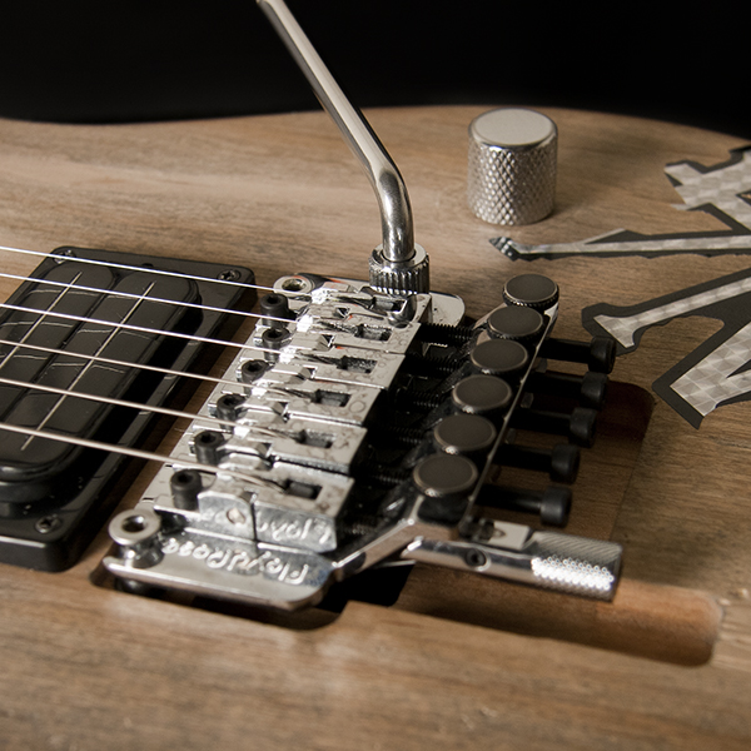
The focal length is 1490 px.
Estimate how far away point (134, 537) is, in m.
0.239
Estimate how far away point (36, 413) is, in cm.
25.7
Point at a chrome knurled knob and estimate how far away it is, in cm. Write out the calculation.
Location: (512, 165)
Opposite edges: (508, 223), (515, 108)
Apparent size = √((515 - 508)² + (223 - 108)²) = 115 px
True size ≈ 2.4 cm
Distance from the camera = focal length × true size / apparent size = 1490 × 2.4 / 115 = 31.1 cm
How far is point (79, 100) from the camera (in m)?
0.395
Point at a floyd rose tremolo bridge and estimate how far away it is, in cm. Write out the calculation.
Location: (368, 451)
Opposite edges: (113, 522), (601, 391)
Apparent size = √((601 - 113)² + (522 - 391)²) = 505 px
True size ≈ 8.2 cm
Distance from the camera = focal length × true size / apparent size = 1490 × 8.2 / 505 = 24.2 cm
